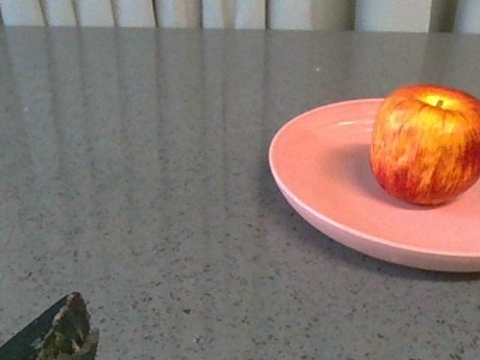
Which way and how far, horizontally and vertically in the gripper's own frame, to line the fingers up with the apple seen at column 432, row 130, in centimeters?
It's 8.3 cm right and 6.0 cm down in the gripper's frame.
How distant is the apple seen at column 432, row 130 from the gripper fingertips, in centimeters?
Around 22.6 cm, I'd say.
